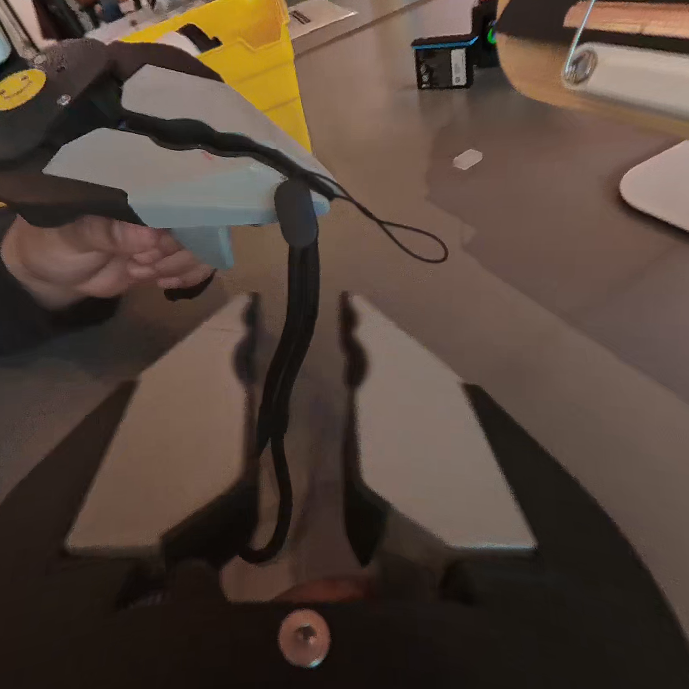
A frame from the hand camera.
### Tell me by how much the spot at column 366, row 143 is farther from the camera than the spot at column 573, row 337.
Depth difference is 16.7 centimeters.

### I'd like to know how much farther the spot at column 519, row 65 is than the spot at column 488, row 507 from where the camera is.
It's 14.0 centimeters farther away.

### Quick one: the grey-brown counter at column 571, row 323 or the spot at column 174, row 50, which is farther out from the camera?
The grey-brown counter at column 571, row 323, I'd say.

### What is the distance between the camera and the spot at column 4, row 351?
Around 29.6 centimeters.

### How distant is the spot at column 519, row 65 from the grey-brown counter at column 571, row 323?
Around 12.3 centimeters, point to point.

